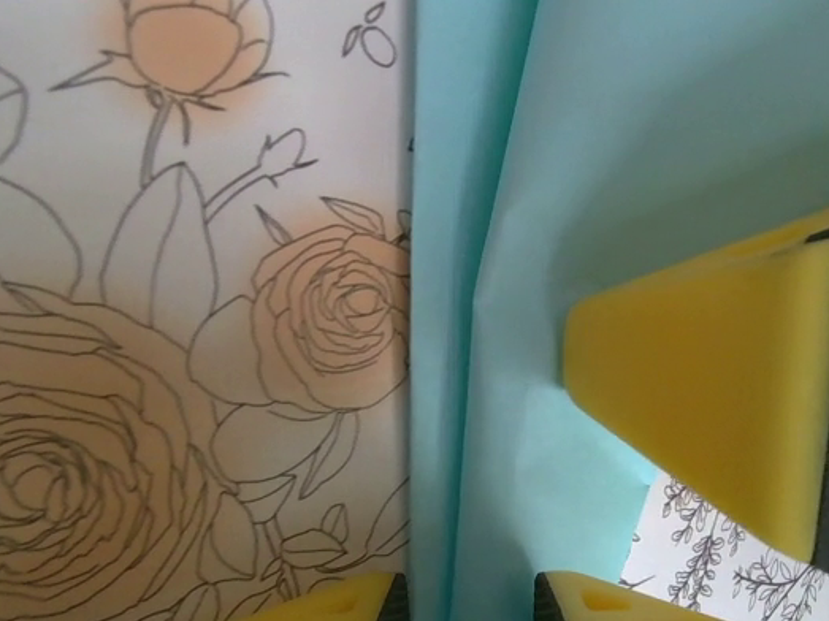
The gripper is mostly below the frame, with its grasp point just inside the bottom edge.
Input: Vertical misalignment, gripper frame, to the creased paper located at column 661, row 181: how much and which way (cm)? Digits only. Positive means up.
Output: +5.7
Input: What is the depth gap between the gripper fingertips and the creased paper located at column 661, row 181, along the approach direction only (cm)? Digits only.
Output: 2.9
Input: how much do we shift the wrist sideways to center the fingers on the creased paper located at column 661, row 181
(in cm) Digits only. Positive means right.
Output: +2.9
